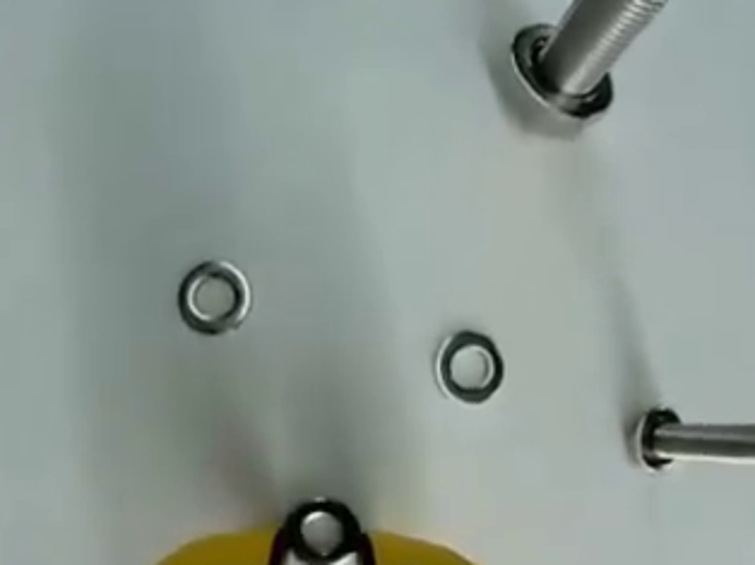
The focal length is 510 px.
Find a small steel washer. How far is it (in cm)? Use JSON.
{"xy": [467, 340], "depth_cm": 13.0}
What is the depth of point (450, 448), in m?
0.125
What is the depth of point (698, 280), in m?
0.133
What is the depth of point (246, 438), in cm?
12.6
